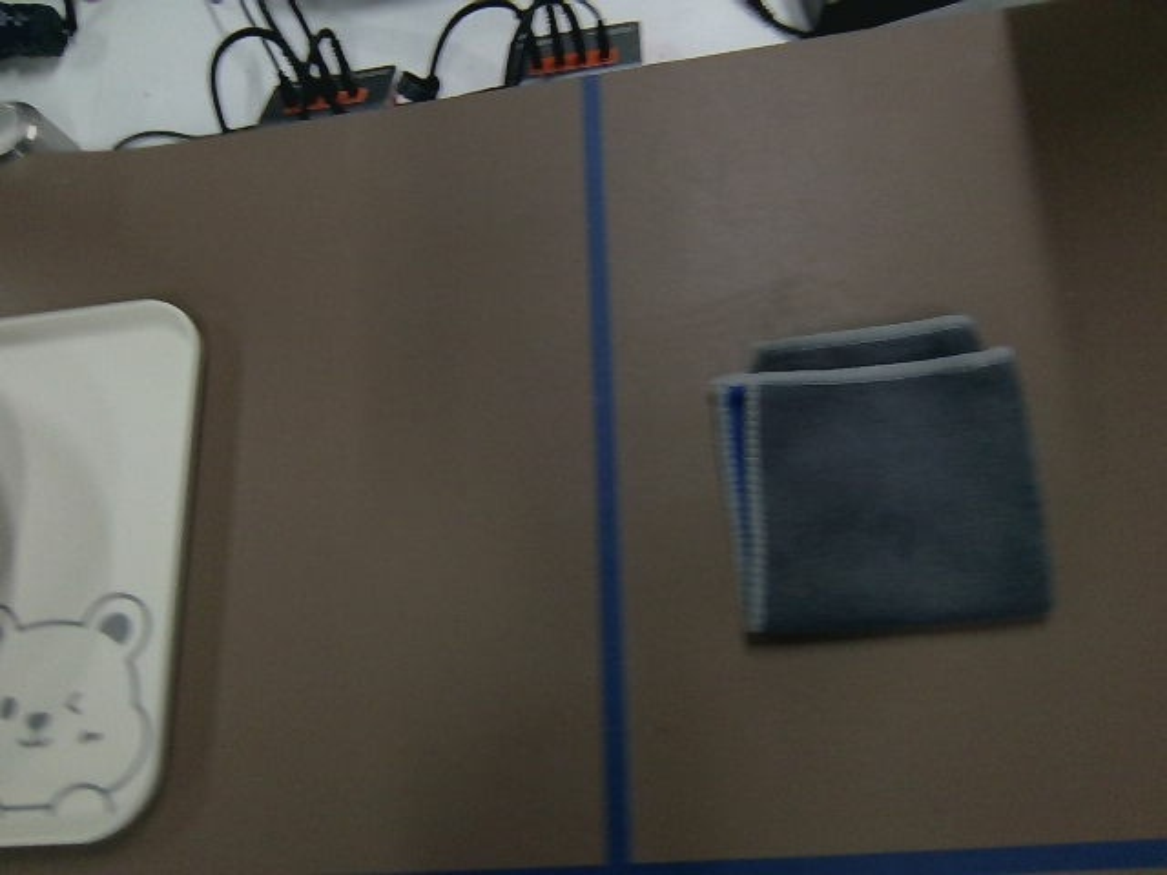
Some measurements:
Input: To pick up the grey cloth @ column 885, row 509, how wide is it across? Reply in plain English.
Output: Measured across, the grey cloth @ column 885, row 509 comes to 12.5 cm.
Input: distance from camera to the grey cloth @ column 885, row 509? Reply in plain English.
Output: The grey cloth @ column 885, row 509 lies at roughly 35.8 cm from the camera.
